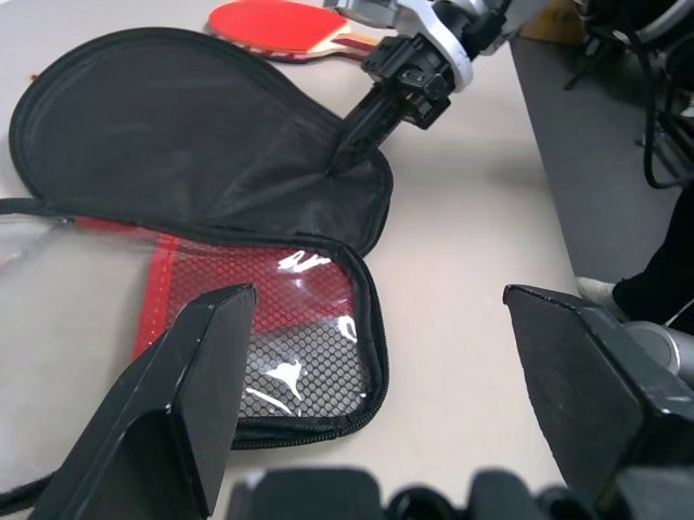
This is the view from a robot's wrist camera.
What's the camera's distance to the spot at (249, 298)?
around 4.1 in
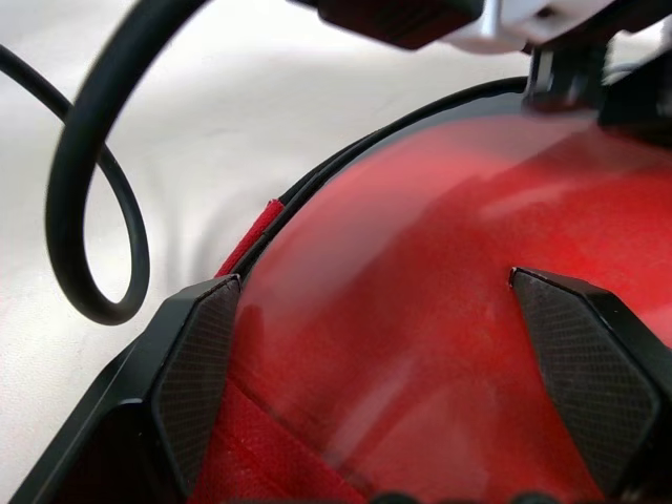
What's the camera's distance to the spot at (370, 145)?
around 5.5 in
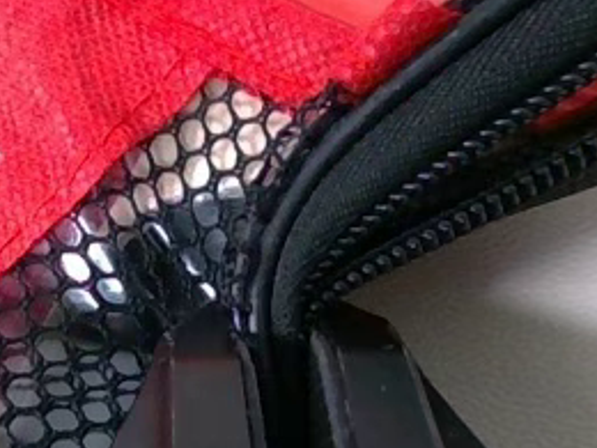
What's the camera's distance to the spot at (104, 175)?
around 3.8 in
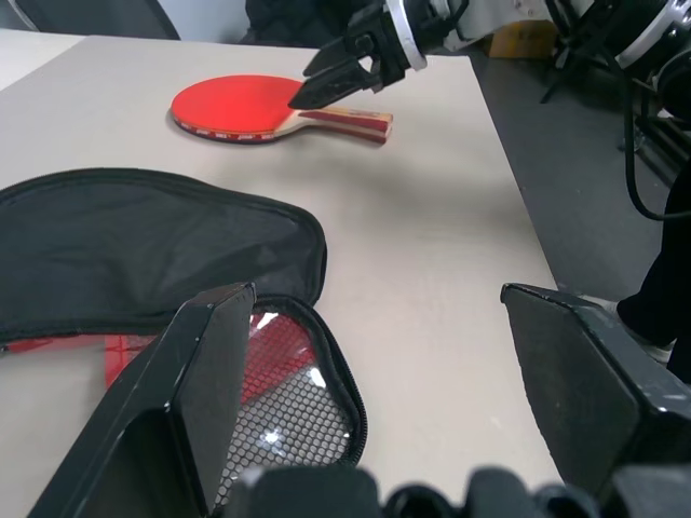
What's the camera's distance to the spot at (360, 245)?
around 12.8 in
